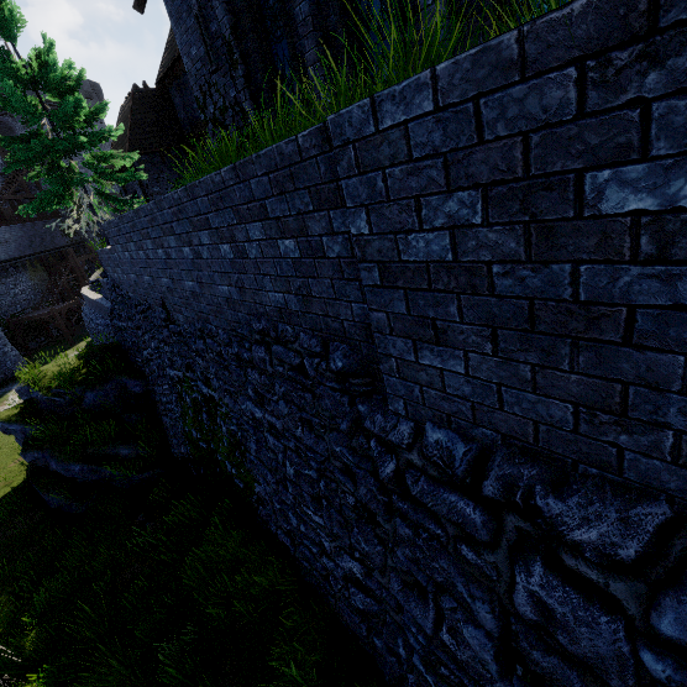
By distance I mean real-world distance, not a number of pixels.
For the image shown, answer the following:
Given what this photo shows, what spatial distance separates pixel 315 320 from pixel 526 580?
2720mm

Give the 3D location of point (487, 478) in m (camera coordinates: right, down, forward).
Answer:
(0.97, 0.92, 2.62)

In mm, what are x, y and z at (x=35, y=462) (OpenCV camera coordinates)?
(-9860, 3840, 12476)

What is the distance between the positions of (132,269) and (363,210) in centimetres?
894

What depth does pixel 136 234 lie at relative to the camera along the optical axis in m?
8.03

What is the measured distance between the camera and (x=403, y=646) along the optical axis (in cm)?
406

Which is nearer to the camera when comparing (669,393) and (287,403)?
(669,393)

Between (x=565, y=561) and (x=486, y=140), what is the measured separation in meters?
2.31

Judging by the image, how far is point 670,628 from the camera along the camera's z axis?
178 cm

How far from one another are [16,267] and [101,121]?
22642mm

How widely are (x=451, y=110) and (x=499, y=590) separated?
2.98 metres

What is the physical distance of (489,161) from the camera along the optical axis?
190 cm

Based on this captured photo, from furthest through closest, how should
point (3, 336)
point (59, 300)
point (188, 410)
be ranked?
point (59, 300), point (3, 336), point (188, 410)

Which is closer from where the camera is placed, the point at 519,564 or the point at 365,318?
the point at 519,564

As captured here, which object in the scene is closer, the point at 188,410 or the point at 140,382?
the point at 188,410

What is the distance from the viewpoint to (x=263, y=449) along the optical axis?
6156mm

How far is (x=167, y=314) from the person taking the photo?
8.76 metres

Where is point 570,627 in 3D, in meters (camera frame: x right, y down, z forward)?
(1.33, 1.67, 2.24)

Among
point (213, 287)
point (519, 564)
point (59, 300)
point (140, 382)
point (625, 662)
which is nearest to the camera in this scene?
point (625, 662)

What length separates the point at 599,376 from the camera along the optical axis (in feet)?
6.22

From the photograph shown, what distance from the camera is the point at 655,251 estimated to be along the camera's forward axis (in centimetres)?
154

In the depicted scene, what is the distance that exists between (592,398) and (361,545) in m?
3.25

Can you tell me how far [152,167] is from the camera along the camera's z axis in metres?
20.9
